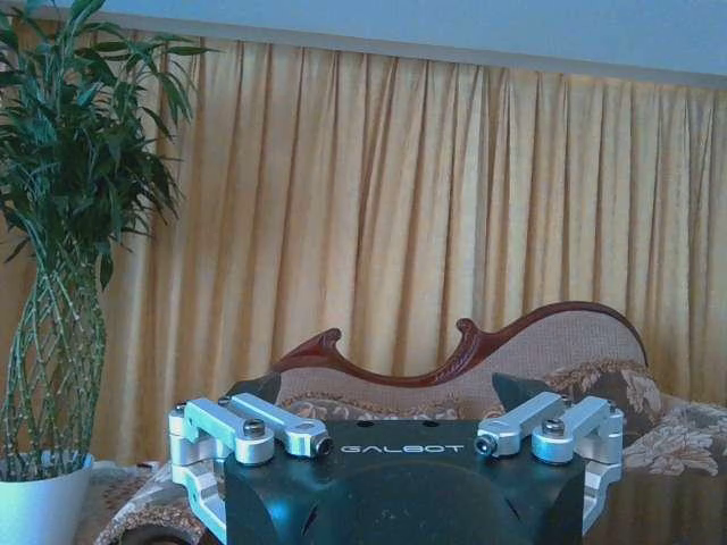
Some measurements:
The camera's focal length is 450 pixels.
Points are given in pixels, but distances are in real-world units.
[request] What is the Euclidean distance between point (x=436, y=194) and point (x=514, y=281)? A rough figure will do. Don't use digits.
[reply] Sixty-four centimetres
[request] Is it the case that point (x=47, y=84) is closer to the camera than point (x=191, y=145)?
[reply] Yes
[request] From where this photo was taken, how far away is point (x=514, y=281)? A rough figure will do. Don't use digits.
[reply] Two hundred forty-six centimetres
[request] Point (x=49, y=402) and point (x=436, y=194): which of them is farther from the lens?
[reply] Point (x=436, y=194)
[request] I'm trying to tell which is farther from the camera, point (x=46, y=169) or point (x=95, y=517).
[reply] Point (x=95, y=517)
